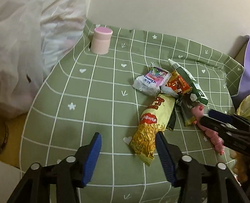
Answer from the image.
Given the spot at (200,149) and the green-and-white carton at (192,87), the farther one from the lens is the green-and-white carton at (192,87).
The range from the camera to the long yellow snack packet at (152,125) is 192 millimeters.
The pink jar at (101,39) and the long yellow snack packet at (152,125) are 242 millimeters apart.
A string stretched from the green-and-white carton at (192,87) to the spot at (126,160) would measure 228 millimeters.
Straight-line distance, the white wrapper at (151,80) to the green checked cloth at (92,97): 133 millimeters.
